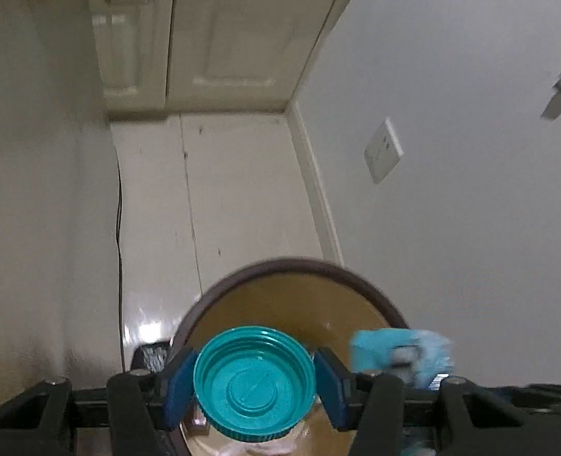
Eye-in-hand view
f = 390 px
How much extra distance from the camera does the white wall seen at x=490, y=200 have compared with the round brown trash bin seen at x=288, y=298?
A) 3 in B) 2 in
A) 3 in

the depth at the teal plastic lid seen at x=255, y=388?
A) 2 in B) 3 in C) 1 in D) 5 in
D) 5 in

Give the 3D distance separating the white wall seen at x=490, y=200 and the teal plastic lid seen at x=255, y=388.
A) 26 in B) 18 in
B) 18 in

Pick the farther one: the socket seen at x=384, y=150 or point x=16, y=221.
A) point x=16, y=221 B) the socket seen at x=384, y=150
B) the socket seen at x=384, y=150

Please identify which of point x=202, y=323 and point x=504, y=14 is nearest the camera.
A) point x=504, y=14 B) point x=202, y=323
B) point x=202, y=323

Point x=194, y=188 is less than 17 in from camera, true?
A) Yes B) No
B) No

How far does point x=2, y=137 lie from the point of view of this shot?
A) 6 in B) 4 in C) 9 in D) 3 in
C) 9 in

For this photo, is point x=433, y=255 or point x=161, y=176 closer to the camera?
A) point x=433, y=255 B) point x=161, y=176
A) point x=433, y=255

